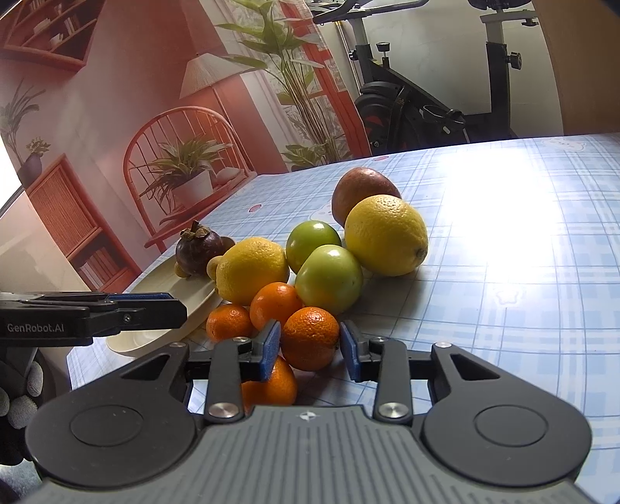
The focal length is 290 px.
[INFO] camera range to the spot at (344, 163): 507 mm
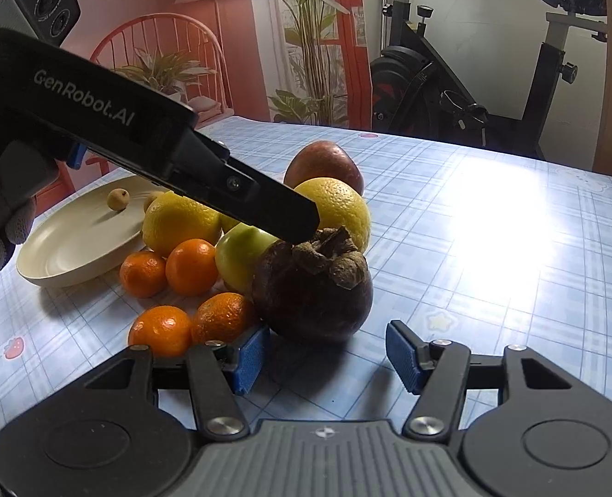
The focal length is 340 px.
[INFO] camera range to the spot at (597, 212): 241 mm
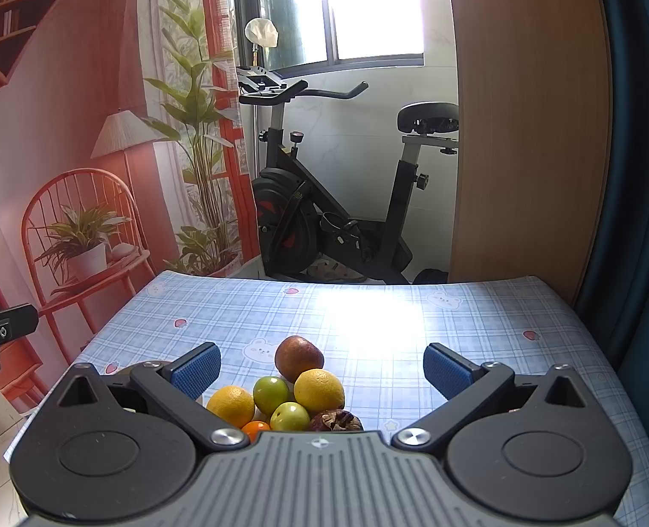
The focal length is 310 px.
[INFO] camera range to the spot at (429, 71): 1069 mm
